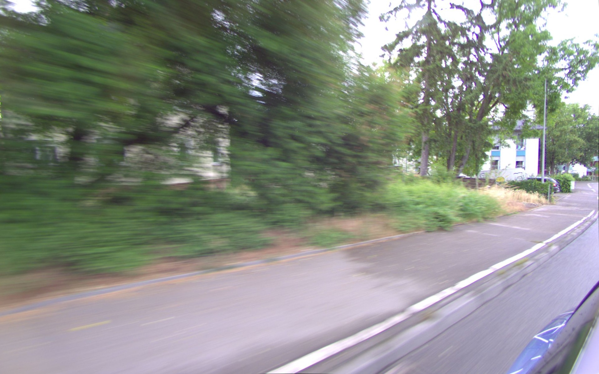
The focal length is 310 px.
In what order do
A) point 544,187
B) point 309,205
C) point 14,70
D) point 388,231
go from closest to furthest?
point 14,70 → point 309,205 → point 388,231 → point 544,187

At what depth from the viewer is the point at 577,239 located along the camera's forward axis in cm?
827

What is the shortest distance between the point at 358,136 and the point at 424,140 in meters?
21.2

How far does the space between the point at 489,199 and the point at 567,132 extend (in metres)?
44.0

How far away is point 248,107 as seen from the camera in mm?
4819

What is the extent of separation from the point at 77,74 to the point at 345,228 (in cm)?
506

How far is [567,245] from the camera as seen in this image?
7.32 m

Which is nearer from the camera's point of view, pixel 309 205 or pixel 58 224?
pixel 58 224

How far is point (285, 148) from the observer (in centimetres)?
570

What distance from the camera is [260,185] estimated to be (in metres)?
5.66

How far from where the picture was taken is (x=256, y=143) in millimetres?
5972

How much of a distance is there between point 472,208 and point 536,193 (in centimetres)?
1439

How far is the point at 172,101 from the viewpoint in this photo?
4.67m

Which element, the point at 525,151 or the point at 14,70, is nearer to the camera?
the point at 14,70

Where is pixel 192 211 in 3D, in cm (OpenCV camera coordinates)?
(-173, 45, 517)

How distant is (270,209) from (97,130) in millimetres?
3168

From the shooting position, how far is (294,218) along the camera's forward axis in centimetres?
618

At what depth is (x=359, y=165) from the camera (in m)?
8.18

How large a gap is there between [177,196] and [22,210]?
5.96 ft

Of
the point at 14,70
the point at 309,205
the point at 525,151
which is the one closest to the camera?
the point at 14,70

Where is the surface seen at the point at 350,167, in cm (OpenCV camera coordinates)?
(133, -36, 747)

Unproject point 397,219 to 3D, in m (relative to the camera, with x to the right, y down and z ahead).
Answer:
(2.51, 0.85, 7.62)

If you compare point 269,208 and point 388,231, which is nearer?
point 269,208
